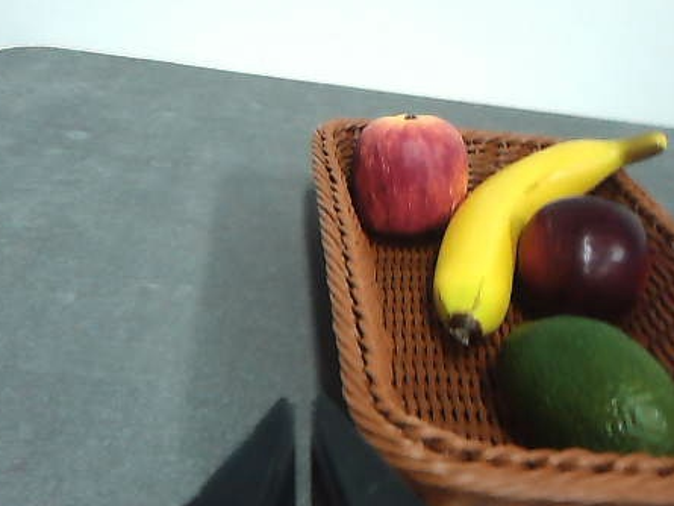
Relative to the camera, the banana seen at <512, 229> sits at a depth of thirty-eight centimetres.
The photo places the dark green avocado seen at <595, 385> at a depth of twenty-six centimetres.
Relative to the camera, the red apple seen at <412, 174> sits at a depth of thirty-nine centimetres.
